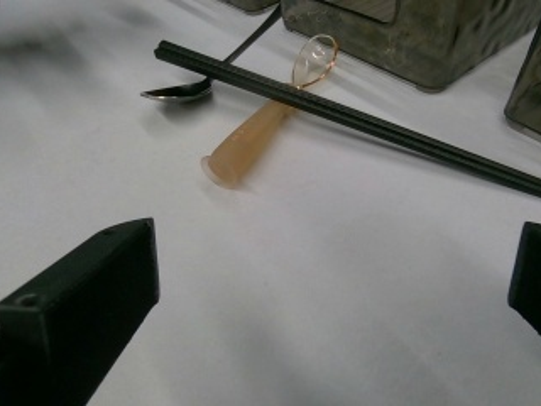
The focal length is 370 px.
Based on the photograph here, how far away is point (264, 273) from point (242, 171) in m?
0.059

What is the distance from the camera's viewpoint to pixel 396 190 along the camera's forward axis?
170mm

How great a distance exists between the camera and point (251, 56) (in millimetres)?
273

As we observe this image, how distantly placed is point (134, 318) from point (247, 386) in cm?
6.6

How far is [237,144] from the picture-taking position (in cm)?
18.7

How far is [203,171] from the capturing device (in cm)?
20.0

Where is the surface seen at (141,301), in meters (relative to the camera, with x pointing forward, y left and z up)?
(0.080, 0.027, -0.021)

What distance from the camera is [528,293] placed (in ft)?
0.269

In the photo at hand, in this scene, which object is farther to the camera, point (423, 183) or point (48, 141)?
point (48, 141)

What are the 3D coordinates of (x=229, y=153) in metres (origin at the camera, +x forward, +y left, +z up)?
(0.184, 0.020, 0.025)

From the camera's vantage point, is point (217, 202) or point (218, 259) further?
point (217, 202)

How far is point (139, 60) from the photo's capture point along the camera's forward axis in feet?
0.973

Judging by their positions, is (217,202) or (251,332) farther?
(217,202)

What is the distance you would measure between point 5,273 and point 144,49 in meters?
0.206

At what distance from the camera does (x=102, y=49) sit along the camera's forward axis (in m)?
0.319

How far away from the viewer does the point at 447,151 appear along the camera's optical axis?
6.80 inches

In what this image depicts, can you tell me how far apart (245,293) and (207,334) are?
2.1 centimetres

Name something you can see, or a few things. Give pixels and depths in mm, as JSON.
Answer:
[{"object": "chopsticks", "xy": [352, 119], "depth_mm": 192}]
